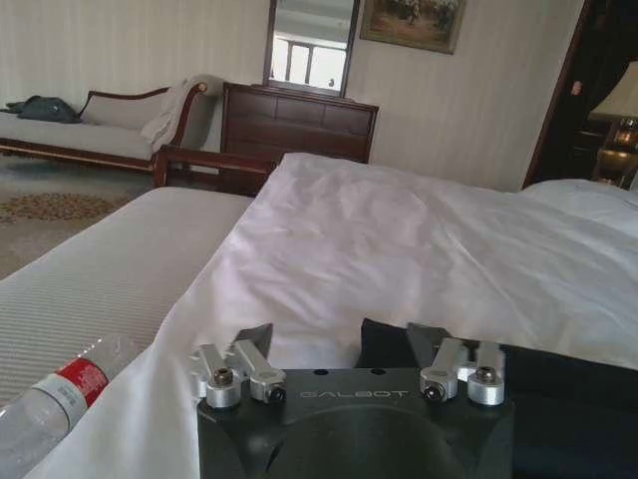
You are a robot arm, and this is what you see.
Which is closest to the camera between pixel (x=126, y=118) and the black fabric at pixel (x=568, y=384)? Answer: The black fabric at pixel (x=568, y=384) is the nearer one.
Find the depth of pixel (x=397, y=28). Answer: I'd estimate 319.2 cm.
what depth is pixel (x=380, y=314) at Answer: Estimated at 47.1 cm.
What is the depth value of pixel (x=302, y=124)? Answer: The camera is 298.4 cm from pixel (x=302, y=124).
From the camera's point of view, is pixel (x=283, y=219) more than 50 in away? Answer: no
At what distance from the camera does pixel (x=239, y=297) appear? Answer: The camera is 45.4 cm from pixel (x=239, y=297).
